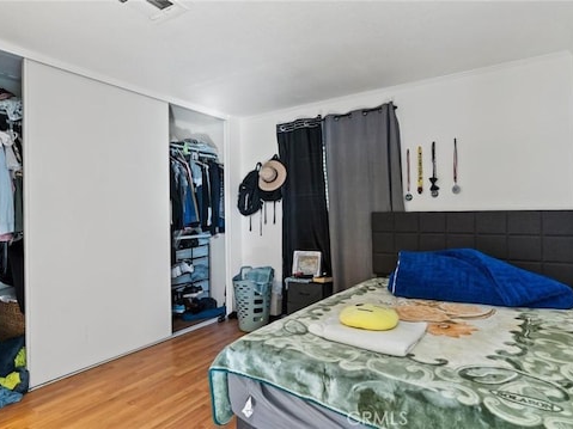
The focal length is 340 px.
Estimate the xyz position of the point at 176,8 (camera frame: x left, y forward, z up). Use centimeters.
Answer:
(60, 189, 113)

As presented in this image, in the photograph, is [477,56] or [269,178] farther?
[269,178]

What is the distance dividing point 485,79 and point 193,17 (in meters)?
2.28

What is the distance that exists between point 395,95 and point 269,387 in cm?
277

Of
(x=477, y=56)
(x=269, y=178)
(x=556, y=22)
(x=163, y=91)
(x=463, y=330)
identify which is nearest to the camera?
(x=463, y=330)

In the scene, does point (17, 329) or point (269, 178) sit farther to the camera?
point (269, 178)

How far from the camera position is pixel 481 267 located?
233cm

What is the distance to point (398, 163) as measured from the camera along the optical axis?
3137mm

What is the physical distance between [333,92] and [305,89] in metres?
0.30

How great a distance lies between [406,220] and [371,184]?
482 millimetres

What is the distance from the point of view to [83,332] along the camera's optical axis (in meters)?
2.64

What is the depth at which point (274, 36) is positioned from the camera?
218 cm

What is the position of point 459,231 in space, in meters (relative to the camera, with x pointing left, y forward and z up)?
(-1.42, 2.79, -0.14)

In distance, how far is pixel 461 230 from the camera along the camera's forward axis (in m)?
2.79

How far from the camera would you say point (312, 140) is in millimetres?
3618

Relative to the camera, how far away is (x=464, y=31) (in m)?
2.16

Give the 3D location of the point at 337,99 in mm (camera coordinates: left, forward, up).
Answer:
(-525, 3485, 1166)

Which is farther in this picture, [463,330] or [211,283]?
[211,283]

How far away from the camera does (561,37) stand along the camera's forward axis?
2.23 meters

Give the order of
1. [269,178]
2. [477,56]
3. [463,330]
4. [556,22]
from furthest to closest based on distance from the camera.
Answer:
[269,178]
[477,56]
[556,22]
[463,330]

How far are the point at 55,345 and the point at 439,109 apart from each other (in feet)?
11.6

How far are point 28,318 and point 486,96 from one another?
3.78m

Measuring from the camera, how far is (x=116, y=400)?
221cm
